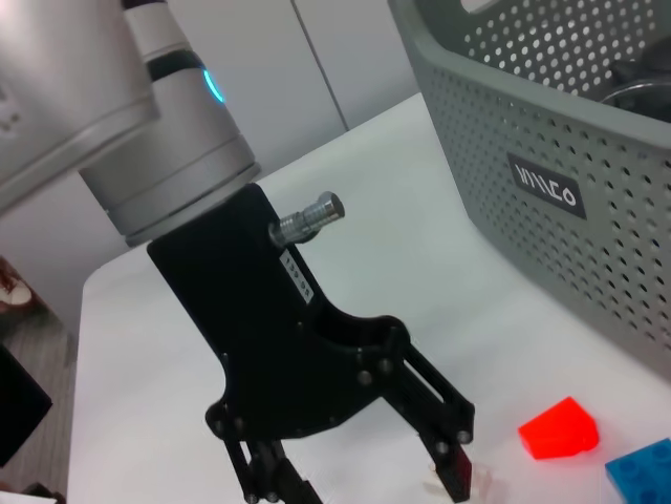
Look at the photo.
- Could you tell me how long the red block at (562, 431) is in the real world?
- 3.3 centimeters.
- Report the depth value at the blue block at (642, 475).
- 27.3 centimeters.
